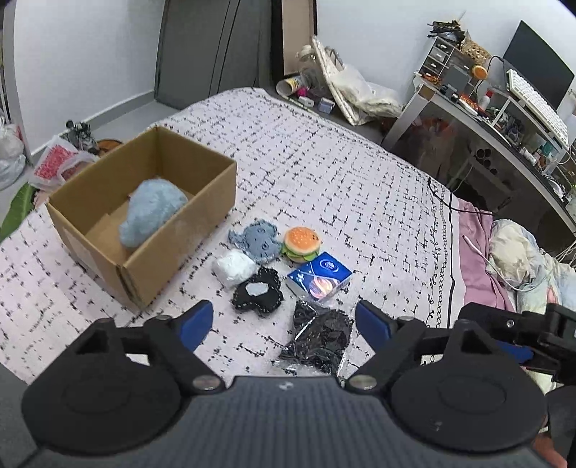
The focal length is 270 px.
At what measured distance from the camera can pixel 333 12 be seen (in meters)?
0.81

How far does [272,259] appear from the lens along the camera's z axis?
0.34 metres

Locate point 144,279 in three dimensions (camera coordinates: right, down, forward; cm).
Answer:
(-13.4, 3.8, 23.0)

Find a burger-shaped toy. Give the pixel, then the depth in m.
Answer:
(301,244), 0.338 m

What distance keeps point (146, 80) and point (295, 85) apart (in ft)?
3.55

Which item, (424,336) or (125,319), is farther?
(125,319)

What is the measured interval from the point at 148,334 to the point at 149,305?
22.8 centimetres

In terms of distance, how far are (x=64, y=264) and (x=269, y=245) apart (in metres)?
0.28

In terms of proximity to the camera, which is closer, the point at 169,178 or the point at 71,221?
the point at 71,221

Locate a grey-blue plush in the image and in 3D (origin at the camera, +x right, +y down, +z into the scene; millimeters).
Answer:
(257, 241), at (-35, 2, 345)

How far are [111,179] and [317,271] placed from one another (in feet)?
0.98

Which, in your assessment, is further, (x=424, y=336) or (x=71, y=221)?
(x=71, y=221)

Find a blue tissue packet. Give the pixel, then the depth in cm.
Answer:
[320, 281], 31.6 cm

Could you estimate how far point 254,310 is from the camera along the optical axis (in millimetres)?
296

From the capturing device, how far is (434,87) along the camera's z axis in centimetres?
57.0

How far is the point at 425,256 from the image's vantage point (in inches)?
16.75

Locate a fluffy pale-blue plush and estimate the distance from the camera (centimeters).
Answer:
[153, 212], 26.4 centimeters

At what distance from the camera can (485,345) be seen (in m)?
0.07

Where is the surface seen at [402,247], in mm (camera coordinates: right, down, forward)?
(198, 13, 424)

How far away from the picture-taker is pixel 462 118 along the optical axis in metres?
0.55

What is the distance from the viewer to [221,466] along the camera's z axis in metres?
0.03
